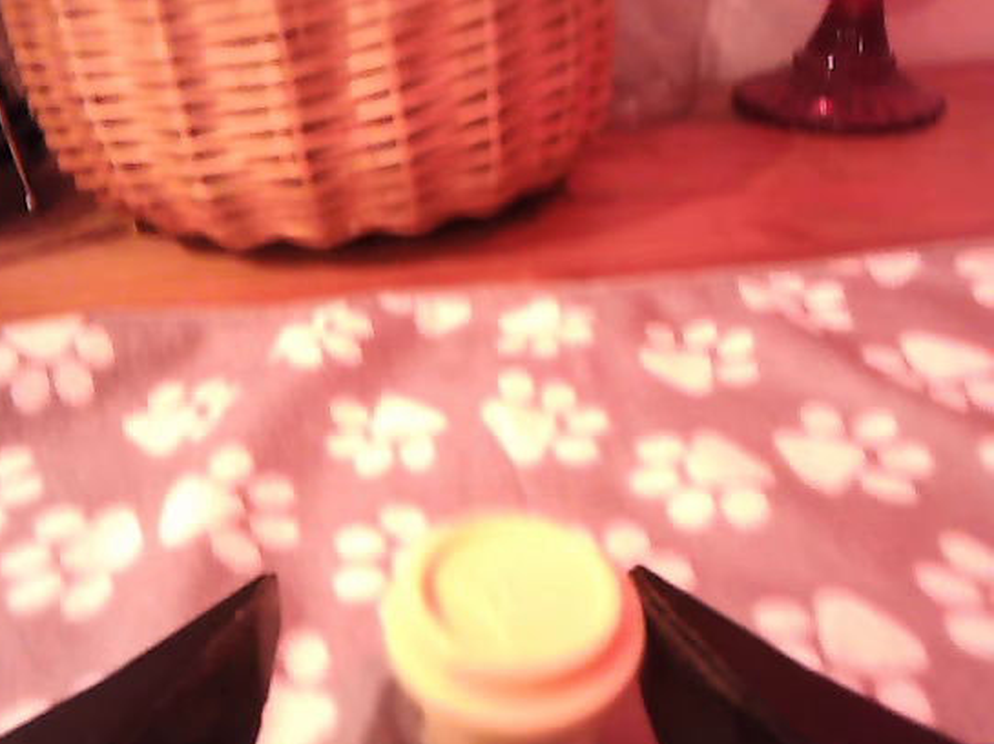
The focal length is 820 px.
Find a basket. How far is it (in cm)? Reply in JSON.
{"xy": [310, 95], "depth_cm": 24.5}
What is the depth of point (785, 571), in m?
0.168
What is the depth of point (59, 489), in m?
0.201
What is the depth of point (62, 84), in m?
0.272
